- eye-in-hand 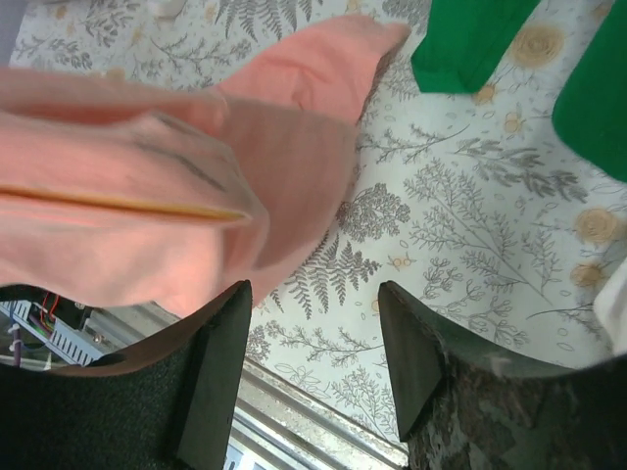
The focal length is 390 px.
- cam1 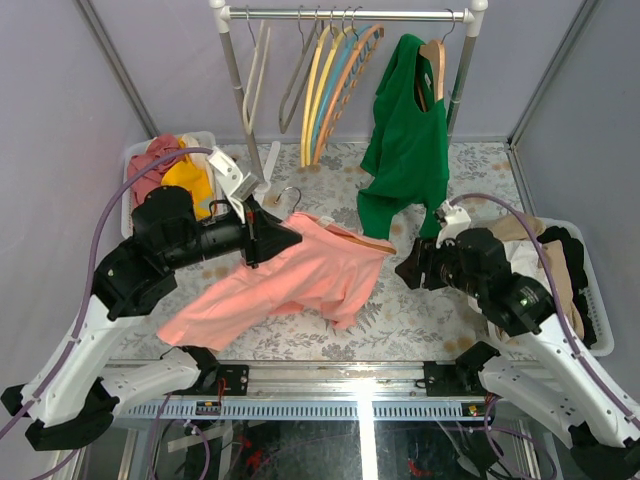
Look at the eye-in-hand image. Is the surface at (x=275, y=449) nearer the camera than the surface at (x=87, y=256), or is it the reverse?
The surface at (x=87, y=256).
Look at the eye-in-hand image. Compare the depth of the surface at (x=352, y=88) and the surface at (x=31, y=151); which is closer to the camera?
The surface at (x=31, y=151).
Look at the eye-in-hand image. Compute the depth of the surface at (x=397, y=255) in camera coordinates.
35.3 cm.
